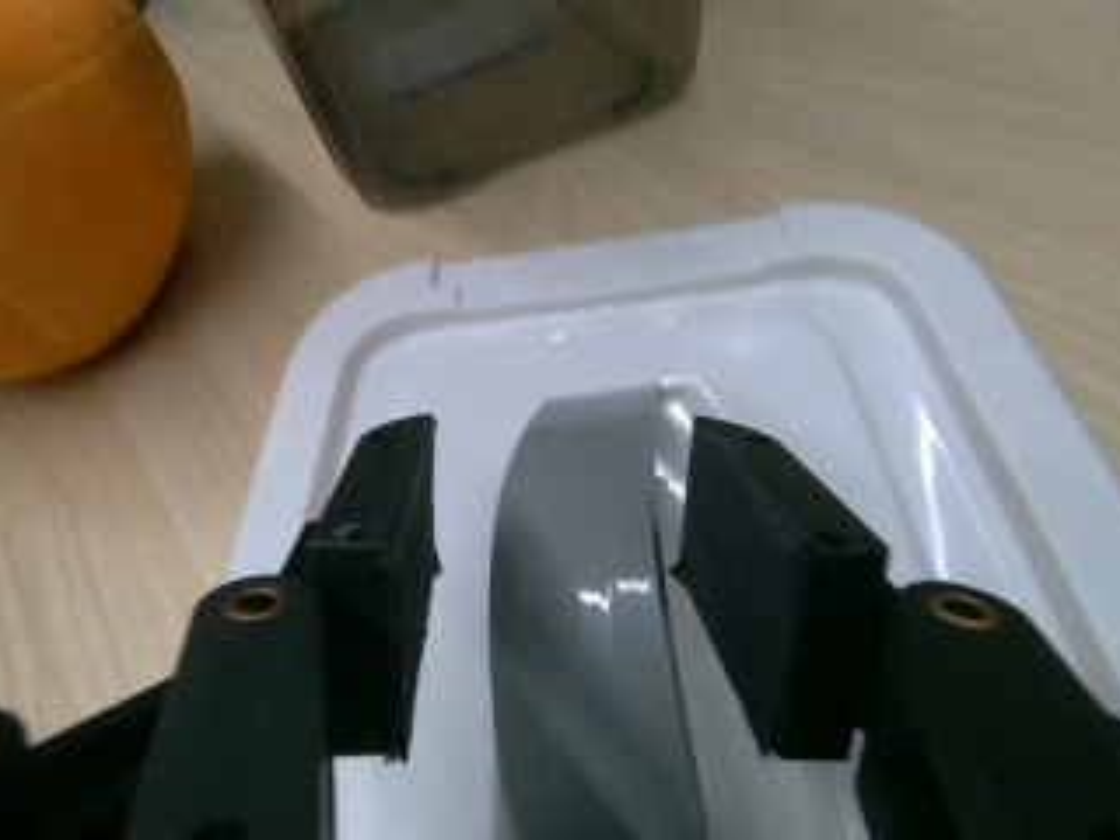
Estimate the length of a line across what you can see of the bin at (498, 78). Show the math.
Actual size ≈ 11.5 cm
Edges: (306, 105), (659, 105)
Size in pixels = 659 - 306 = 353 px
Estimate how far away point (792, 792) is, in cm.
12.1
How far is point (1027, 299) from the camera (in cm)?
17.7
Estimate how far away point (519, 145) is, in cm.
24.5
